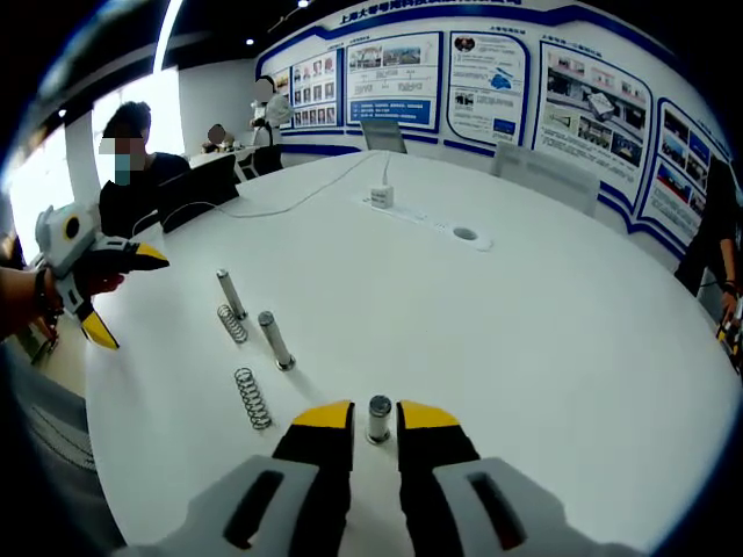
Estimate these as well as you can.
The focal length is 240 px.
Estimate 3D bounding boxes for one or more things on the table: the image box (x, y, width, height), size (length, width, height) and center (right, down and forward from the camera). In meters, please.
1. metal pin: [367, 395, 25, 49], [0.013, 0.012, 0.059], [0.003, 0.085, 0.125] m
2. metal pin: [258, 311, 38, 60], [0.014, 0.010, 0.057], [-0.070, 0.050, 0.170] m

